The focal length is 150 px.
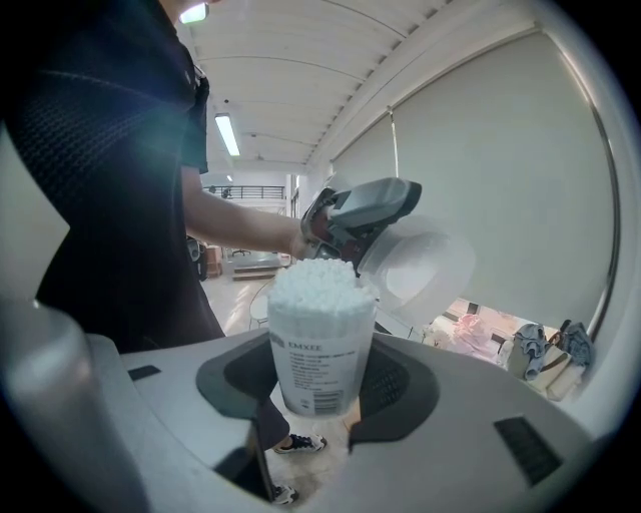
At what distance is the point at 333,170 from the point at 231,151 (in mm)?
1973

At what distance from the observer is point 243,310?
1926mm

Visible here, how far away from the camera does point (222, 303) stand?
2.04 metres

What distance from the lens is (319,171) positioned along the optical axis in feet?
10.12

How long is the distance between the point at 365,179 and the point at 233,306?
2625 mm

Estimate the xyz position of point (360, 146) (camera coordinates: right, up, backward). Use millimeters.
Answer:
(612, 1627, -1963)

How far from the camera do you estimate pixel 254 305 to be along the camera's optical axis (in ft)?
4.06

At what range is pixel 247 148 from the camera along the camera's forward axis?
2579 millimetres

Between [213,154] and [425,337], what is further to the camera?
[213,154]

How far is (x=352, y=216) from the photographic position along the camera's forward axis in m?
0.11

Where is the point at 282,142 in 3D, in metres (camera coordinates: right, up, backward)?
(-0.722, 2.220, -2.565)

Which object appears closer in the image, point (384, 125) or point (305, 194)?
point (384, 125)

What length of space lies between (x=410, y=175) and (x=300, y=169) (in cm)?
322.0

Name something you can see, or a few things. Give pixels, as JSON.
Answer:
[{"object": "translucent lid", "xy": [420, 266]}, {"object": "cotton swab container", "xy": [318, 352]}]

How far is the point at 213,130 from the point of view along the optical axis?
173.6 centimetres

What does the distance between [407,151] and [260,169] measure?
10.553 ft

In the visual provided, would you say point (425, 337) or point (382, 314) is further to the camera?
point (382, 314)

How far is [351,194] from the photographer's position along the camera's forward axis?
116 millimetres
